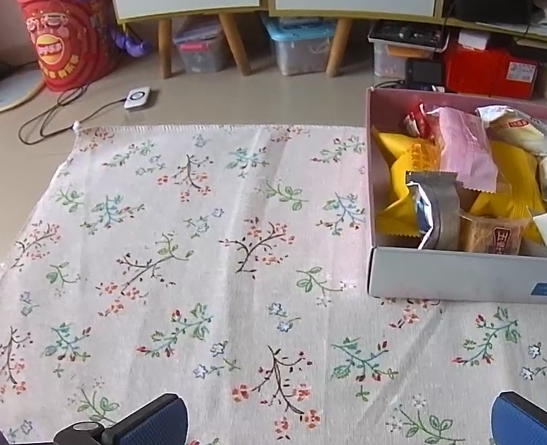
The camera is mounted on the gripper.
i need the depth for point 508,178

30.5 centimeters

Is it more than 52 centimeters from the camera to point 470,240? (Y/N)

N

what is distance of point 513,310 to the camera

27.5 centimeters

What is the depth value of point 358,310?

29.5 centimeters

